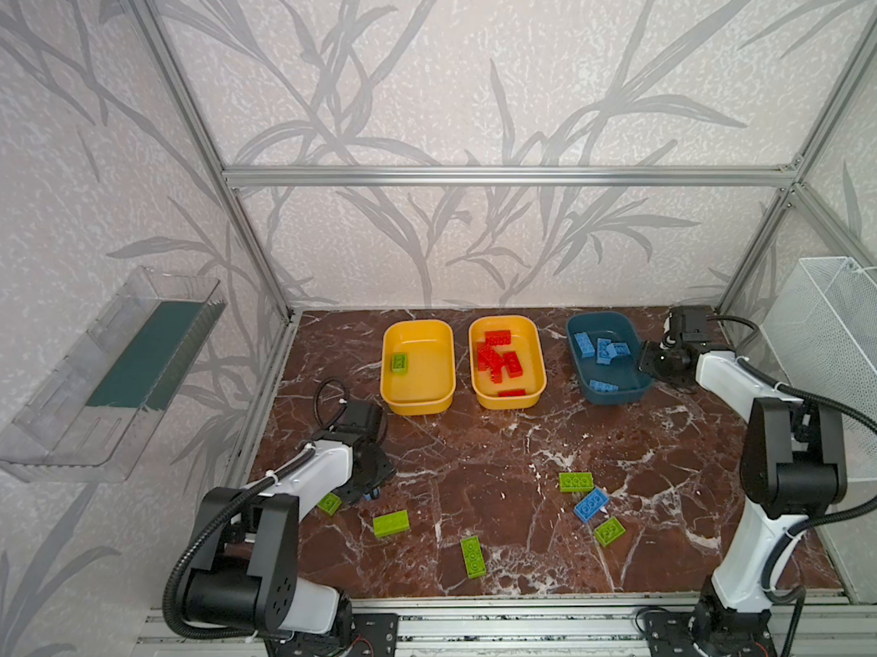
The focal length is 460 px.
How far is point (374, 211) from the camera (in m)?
1.048
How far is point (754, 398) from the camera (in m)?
0.552
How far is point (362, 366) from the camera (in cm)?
111.3
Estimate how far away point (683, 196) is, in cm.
102.5
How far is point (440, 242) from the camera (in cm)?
111.5
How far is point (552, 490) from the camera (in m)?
0.917
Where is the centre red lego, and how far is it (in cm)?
(484, 352), 107.2 cm
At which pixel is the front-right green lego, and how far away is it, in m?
(609, 531), 0.850 m
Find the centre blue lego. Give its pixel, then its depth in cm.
(590, 505), 88.1 cm
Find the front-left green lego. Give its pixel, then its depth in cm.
(397, 522), 86.1 cm
